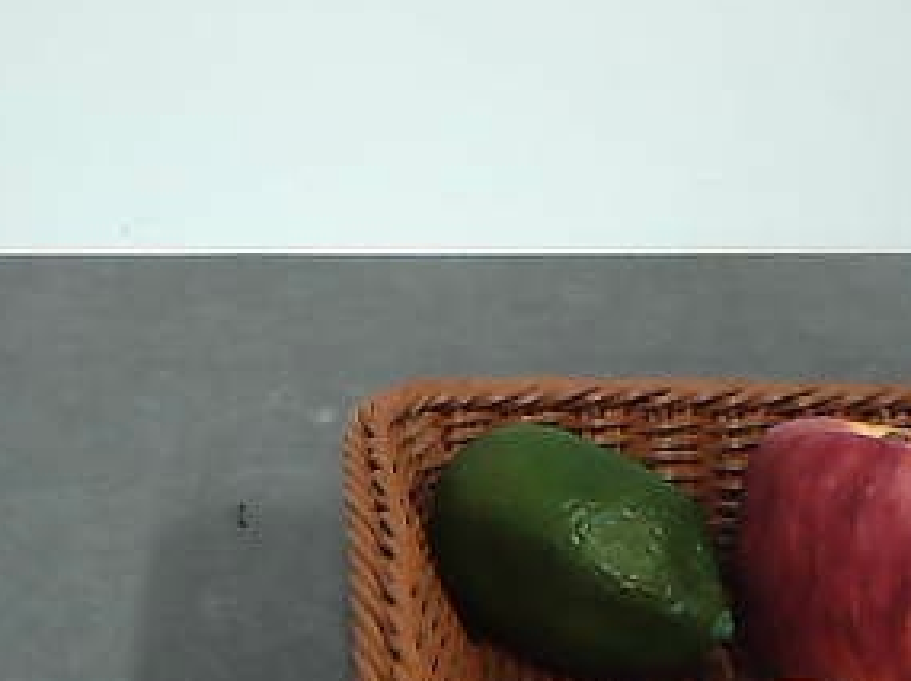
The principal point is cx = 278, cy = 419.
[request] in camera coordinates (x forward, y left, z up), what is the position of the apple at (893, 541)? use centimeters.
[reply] 33.6, -14.2, -2.8
